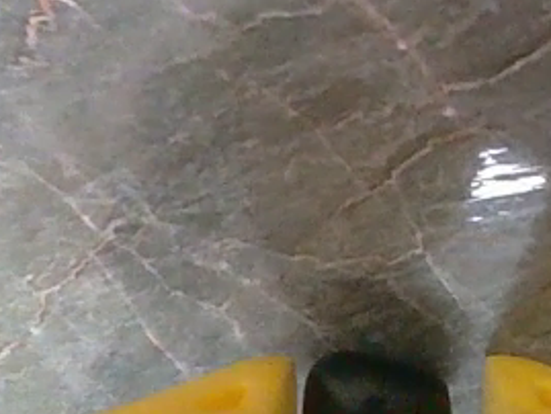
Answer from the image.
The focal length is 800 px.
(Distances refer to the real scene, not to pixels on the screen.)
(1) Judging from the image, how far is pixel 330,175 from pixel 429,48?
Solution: Around 18 mm.
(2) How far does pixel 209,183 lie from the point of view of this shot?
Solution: Around 88 mm.
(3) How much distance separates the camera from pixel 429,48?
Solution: Around 69 mm.
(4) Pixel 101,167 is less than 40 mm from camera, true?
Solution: No.
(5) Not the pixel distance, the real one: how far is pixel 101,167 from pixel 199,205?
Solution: Around 12 mm.
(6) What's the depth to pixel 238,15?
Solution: Around 74 mm.
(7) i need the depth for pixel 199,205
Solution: Around 90 mm.
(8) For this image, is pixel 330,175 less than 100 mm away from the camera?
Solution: Yes.
